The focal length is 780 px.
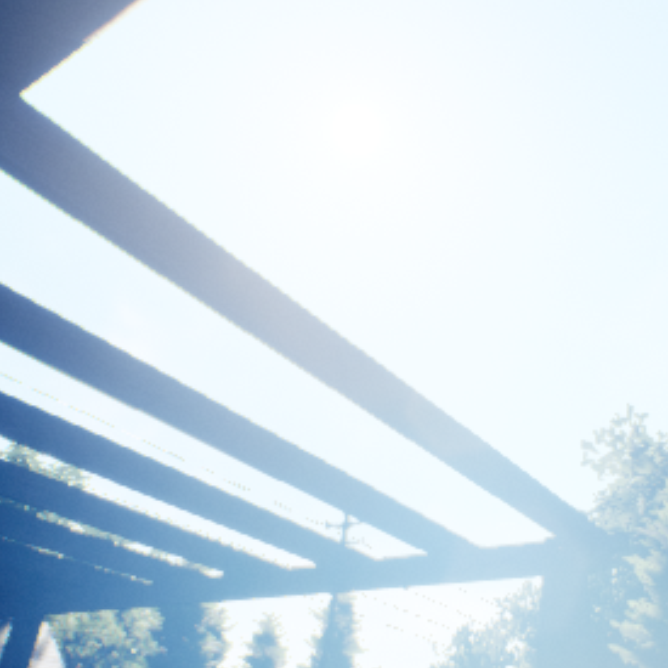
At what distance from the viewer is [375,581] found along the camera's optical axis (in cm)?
415

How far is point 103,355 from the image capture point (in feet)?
9.56

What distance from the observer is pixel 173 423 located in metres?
3.06

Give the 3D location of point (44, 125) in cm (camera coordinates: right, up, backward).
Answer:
(-62, 44, -205)

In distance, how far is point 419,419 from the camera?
110 inches

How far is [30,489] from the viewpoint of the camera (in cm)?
427

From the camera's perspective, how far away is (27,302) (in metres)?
2.78

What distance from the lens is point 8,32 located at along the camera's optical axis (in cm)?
193

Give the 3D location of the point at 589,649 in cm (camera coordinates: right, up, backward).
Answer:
(1325, -1650, -3687)

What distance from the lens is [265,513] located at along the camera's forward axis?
4.27m

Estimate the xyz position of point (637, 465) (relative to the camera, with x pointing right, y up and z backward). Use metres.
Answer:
(15.80, -6.79, -37.82)

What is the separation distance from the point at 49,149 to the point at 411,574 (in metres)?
2.78

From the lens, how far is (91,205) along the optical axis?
81.5 inches
